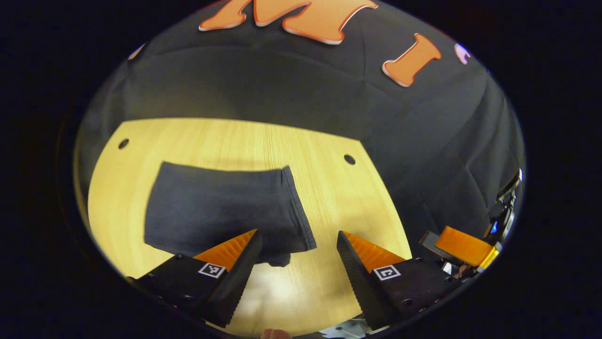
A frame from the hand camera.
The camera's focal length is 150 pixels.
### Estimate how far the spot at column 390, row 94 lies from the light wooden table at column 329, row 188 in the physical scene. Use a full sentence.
Between the light wooden table at column 329, row 188 and the spot at column 390, row 94, the distance is 16.4 in.

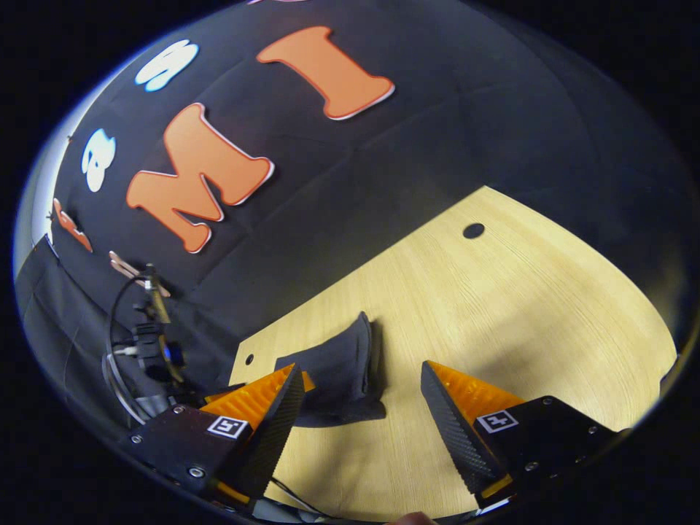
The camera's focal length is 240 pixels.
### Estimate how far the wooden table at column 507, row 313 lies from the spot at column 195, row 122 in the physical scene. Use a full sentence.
Between the spot at column 195, row 122 and the wooden table at column 507, row 313, the distance is 29.5 in.

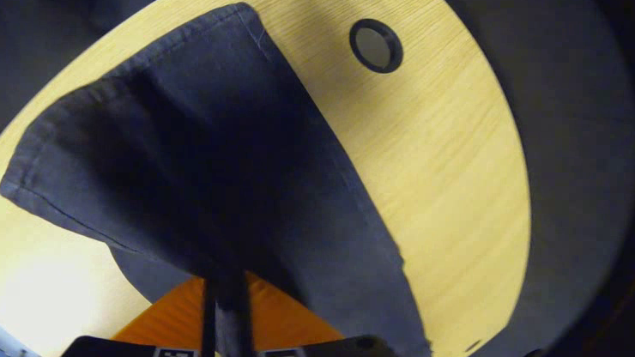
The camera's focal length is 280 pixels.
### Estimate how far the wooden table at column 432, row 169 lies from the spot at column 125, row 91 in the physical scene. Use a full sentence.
Between the spot at column 125, row 91 and the wooden table at column 432, row 169, the distance is 12.8 in.

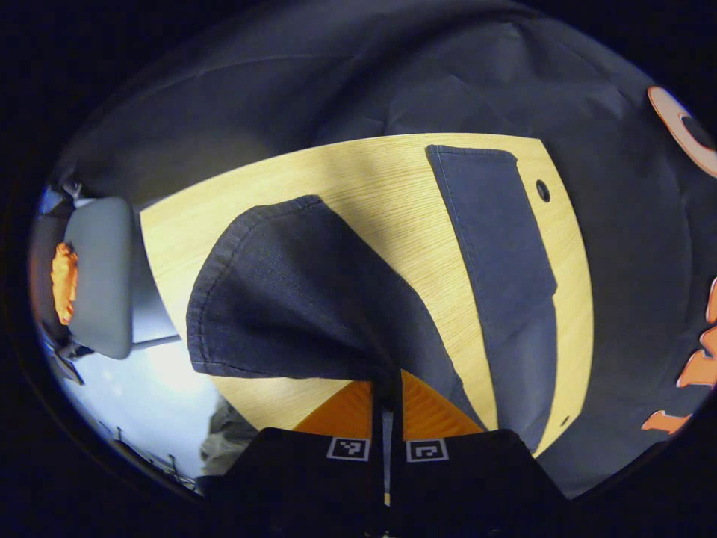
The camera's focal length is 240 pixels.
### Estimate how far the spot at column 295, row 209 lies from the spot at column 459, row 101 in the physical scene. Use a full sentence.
Between the spot at column 459, row 101 and the spot at column 295, row 209, the distance is 26.4 in.

